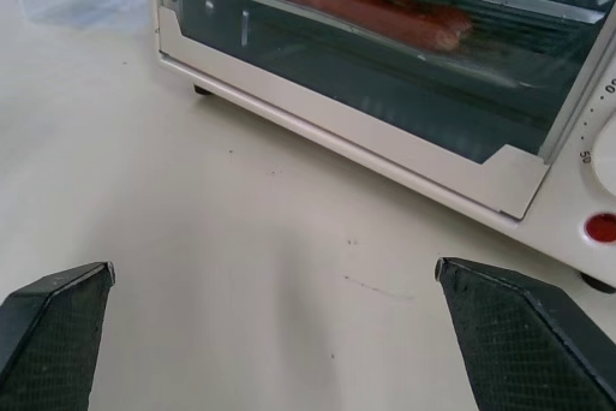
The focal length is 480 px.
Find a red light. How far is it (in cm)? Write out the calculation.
Position in the image: (603, 226)
Edges: (604, 213), (604, 243)
Apparent size = 243 − 213 = 30 px
True size ≈ 1.3 cm
Depth = focal length × true size ÷ apparent size = 480 × 1.3 ÷ 30 = 20.8 cm
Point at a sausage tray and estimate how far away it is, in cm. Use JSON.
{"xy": [384, 16], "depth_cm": 23.8}
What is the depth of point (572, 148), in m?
0.192
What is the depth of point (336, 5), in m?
0.251
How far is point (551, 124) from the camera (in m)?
0.195
